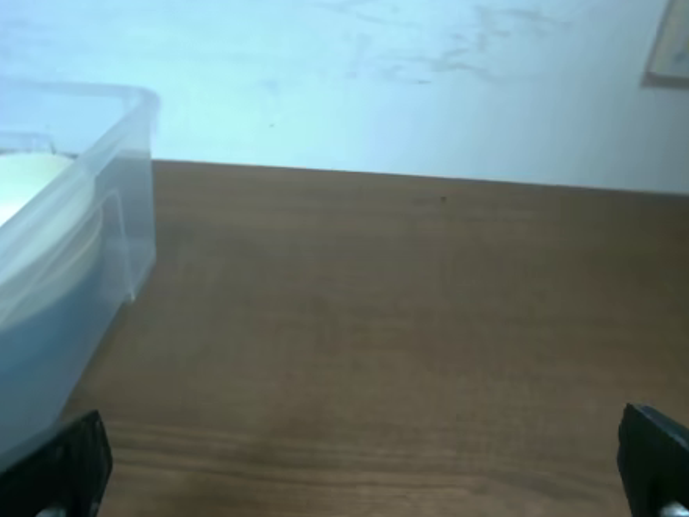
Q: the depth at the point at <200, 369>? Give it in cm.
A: 33.5
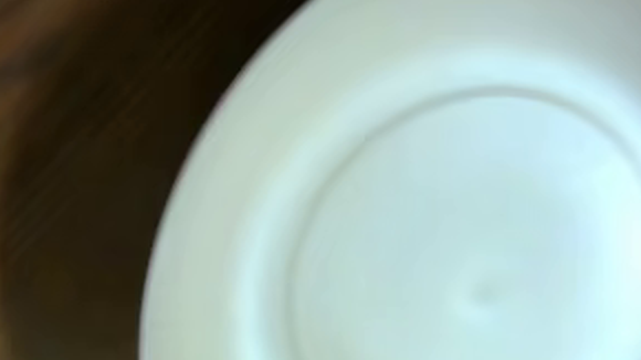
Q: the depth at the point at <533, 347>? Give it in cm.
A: 23.2
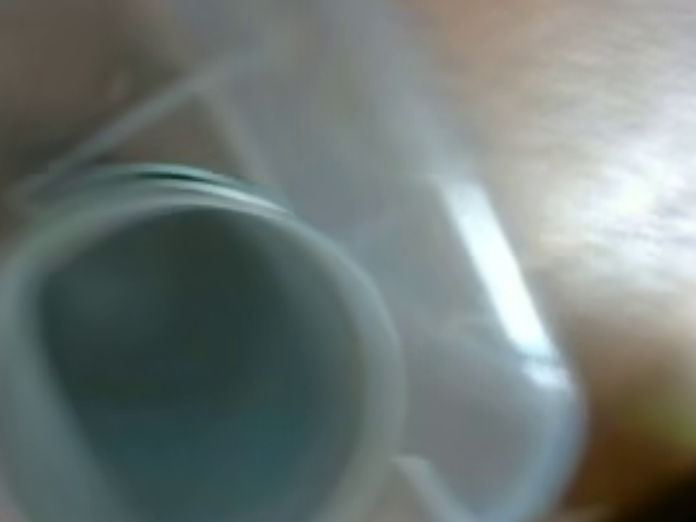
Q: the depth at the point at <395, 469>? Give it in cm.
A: 32.2
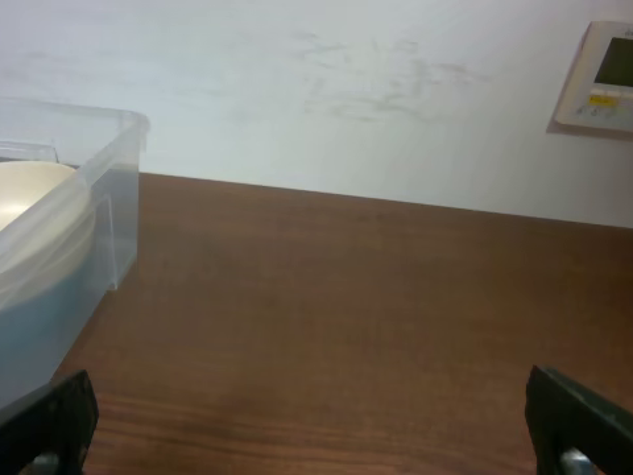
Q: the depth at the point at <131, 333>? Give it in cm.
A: 33.5
